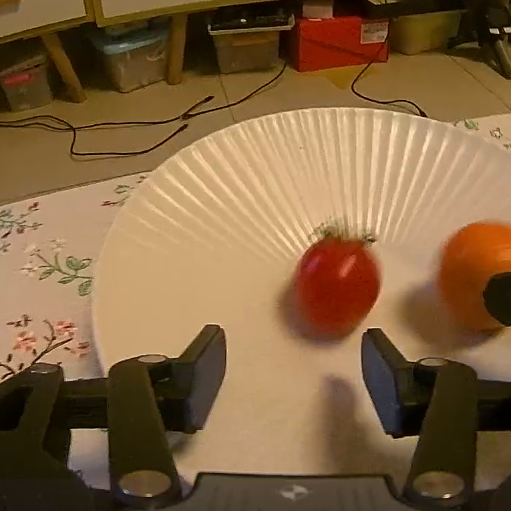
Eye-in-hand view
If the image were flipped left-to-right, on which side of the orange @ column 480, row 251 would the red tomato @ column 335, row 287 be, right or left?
Right.

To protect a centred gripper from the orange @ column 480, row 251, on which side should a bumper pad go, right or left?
Right.

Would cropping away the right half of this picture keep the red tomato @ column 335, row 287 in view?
No.

